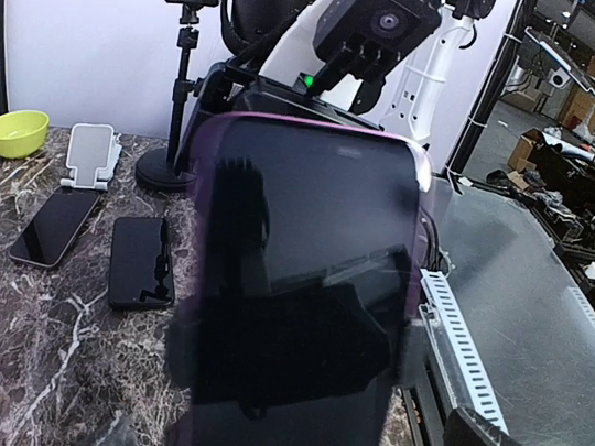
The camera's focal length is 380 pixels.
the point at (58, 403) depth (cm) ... 25.0
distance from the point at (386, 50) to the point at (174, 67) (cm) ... 59.4
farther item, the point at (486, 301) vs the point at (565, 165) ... point at (565, 165)
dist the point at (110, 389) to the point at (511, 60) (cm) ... 84.8
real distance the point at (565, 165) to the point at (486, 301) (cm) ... 331.0
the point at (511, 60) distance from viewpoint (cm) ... 64.0
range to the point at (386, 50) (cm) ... 15.3
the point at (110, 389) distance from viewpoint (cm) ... 27.8
